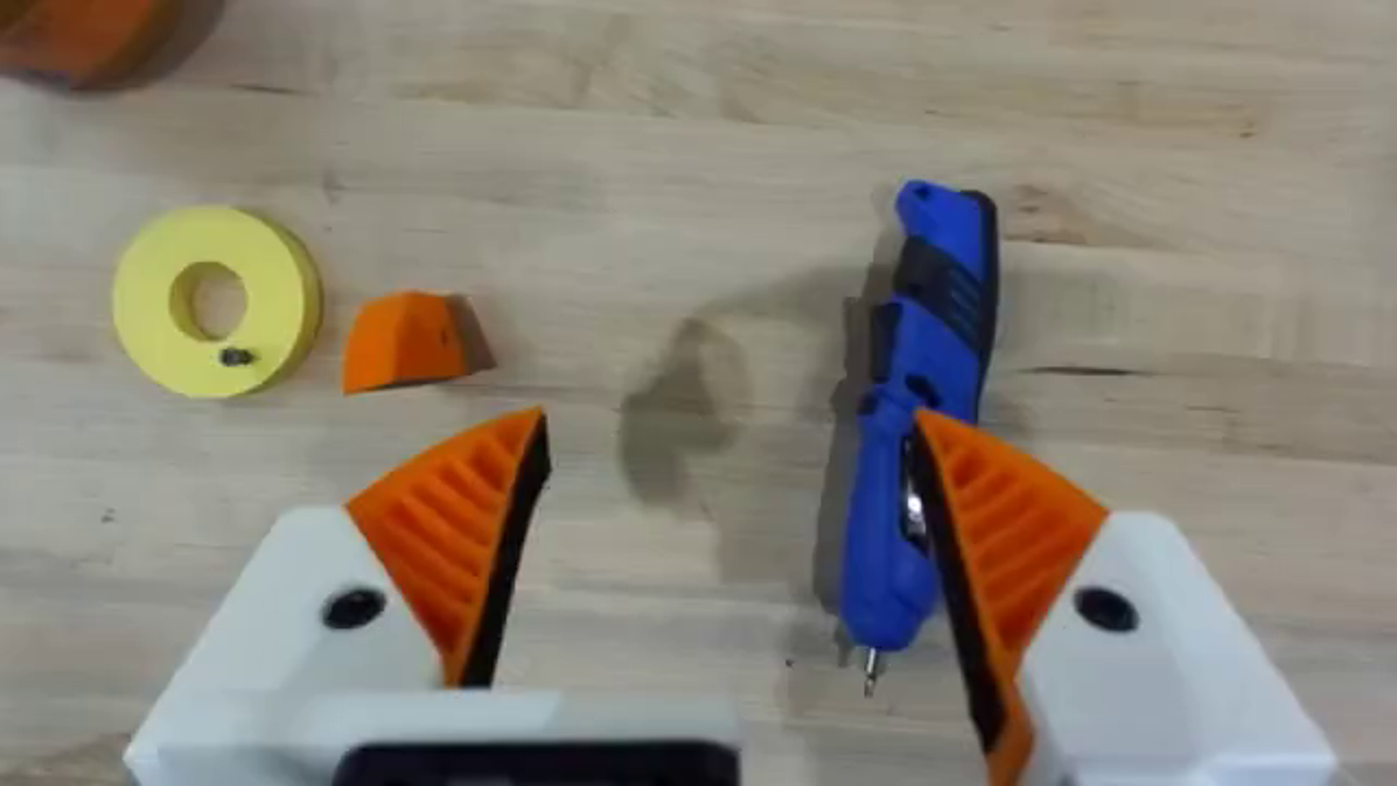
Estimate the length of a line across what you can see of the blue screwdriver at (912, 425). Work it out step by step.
Physical size ≈ 22.9 cm
Edges: (864, 670), (959, 192)
Apparent size = √((959 − 864)² + (670 − 192)²) = 487 px
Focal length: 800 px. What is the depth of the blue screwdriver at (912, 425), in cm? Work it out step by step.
Distance = focal length × physical size / apparent size = 800 × 22.9 / 487 = 37.6 cm
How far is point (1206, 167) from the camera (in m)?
0.376
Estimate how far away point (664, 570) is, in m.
0.388
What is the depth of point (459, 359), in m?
0.366
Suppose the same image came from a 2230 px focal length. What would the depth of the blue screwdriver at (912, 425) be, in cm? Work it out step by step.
Distance = focal length × physical size / apparent size = 2230 × 22.9 / 487 = 104.9 cm
